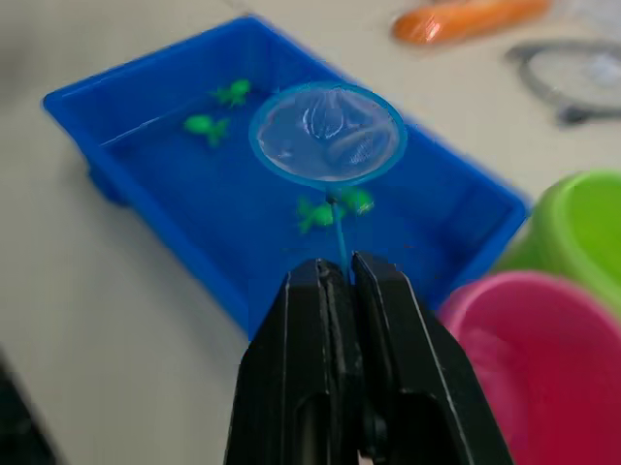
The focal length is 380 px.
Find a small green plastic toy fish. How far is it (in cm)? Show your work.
Position in the image: (204, 125)
Edges: (184, 127), (226, 133)
Size in the image = sqrt((226 - 184)^2 + (133 - 127)^2) = 42 px
Physical size: about 3.8 cm
Depth = focal length * physical size / size in the image = 380 * 3.8 / 42 = 34.4 cm
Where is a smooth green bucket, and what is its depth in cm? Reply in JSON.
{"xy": [553, 241], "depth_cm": 20.5}
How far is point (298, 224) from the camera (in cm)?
28.9
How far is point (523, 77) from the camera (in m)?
0.465
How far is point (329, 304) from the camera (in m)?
0.072
